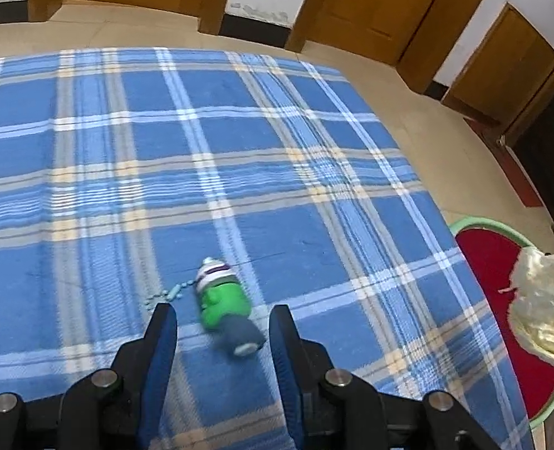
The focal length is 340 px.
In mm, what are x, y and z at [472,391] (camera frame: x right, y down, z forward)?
(133, 106, 179)

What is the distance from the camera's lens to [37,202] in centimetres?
15.0

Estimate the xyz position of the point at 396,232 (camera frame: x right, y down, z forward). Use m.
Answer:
(0.085, 0.005, 0.233)

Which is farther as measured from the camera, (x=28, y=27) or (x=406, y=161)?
(x=28, y=27)

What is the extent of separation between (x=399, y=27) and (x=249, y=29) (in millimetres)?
1032

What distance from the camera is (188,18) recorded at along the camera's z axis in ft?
5.028

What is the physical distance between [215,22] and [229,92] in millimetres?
1493

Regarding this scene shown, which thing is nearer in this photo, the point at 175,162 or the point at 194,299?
the point at 194,299

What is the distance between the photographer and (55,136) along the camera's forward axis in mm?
178

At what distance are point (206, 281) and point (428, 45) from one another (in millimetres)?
2261

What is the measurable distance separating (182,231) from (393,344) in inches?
5.24

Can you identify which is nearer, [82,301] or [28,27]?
[82,301]

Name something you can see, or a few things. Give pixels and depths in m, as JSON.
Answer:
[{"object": "red bin", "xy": [494, 263], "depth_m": 0.383}, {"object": "small green bottle", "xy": [224, 303], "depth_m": 0.138}, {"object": "blue plaid tablecloth", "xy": [37, 169], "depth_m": 0.160}]

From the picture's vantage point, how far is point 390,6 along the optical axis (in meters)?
1.695

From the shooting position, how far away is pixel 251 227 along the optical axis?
0.624ft

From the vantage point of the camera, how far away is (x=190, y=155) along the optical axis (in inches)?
8.12

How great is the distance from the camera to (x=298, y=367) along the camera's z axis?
0.085m

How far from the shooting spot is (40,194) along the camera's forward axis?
152 millimetres
